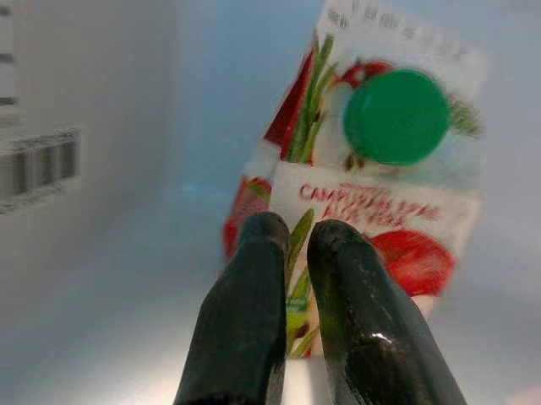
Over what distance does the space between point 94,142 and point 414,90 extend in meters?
0.120

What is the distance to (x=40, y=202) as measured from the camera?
11.8cm

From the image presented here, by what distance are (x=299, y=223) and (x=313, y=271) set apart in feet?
0.085

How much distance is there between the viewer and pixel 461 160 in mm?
117

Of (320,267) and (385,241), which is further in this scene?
(385,241)

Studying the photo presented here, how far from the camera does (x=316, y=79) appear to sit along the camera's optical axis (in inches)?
4.28

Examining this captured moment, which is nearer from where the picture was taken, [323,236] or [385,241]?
[323,236]

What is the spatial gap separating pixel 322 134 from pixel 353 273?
0.186ft

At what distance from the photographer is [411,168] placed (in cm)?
11.7

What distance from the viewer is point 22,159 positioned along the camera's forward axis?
108 mm

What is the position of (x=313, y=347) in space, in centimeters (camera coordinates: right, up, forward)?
(1.4, -4.8, 11.1)

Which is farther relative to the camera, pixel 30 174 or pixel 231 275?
pixel 30 174

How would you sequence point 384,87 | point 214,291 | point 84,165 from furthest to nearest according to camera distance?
point 84,165 > point 384,87 > point 214,291

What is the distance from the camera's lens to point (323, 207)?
0.380 ft

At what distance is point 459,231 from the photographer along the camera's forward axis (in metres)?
0.121

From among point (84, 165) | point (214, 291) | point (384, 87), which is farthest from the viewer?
point (84, 165)

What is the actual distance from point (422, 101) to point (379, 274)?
60 millimetres

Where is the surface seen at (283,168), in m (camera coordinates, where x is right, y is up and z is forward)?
(0.005, 0.010, 0.114)

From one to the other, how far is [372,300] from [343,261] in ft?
0.037

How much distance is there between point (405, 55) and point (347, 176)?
4.4 centimetres

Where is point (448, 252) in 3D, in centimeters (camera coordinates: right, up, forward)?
(6.5, -1.9, 12.3)

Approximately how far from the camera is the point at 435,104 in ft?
0.333

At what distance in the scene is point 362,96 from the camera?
0.334 ft
